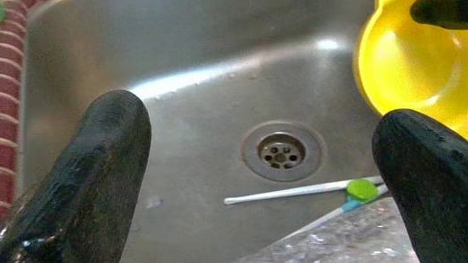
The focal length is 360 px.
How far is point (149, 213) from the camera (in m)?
0.32
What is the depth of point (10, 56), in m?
0.24
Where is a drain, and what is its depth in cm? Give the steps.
Location: (281, 151)
Edge pixels: (243, 151), (320, 151)
Apparent size = 320 - 243 = 77 px
Actual size ≈ 8.1 cm
Depth = focal length * actual size / apparent size = 360 * 8.1 / 77 = 37.9 cm
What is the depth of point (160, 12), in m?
0.38
